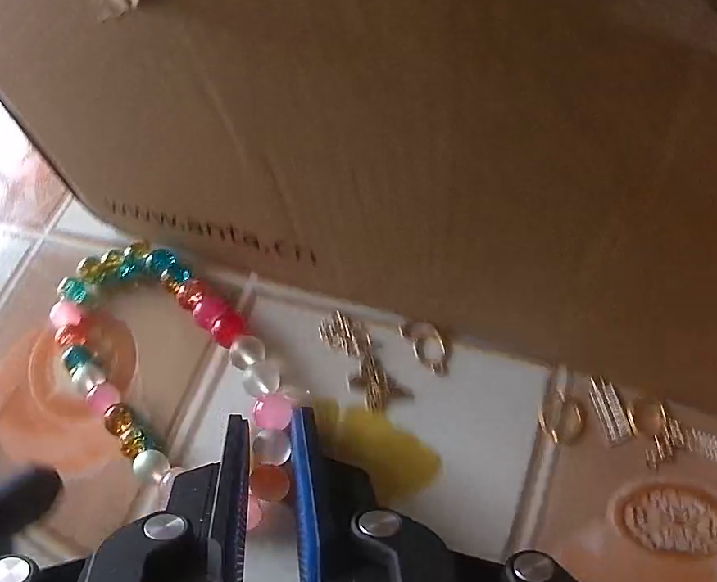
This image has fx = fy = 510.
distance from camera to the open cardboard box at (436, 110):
75 mm
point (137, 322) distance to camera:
153 mm
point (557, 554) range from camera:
107 mm
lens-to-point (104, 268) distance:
159 mm
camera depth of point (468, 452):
123 mm
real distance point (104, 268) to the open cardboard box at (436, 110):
132 mm
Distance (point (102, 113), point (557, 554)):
154 mm
